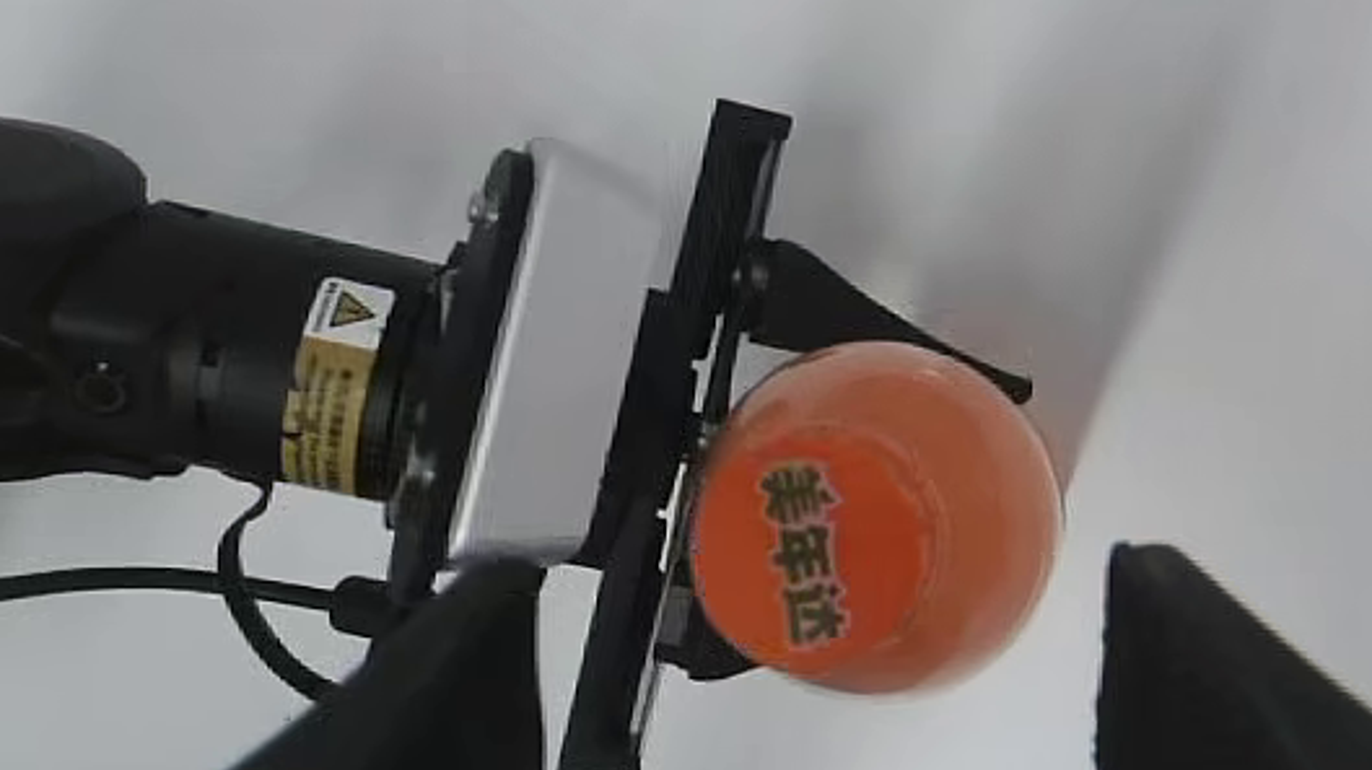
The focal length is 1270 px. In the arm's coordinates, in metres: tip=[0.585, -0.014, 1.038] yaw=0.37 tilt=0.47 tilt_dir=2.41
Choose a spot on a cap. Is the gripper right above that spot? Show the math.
Cap: pixel (810, 537)
Where the gripper would land: (875, 594)
Offset right in the picture ~ -0.007 m
Offset up in the picture ~ 0.006 m
Picture right, in the arm's axes = (cos(yaw), sin(yaw)) = (cos(0.37), sin(0.37)) = (0.932, 0.362)
Picture up, in the arm's axes = (-sin(yaw), cos(yaw)) = (-0.362, 0.932)
Move = offset right * picture right + offset up * picture up = -0.007 * (0.932, 0.362) + 0.006 * (-0.362, 0.932) = (-0.009, 0.003) m
New position = tip + move = (0.585, -0.014) + (-0.009, 0.003) = (0.576, -0.011) m
Distance to move = sqrt((-0.009)**2 + 0.003**2) = 0.009 m
Lined up (within 0.02 m)? 0.009 < 0.02, so yes
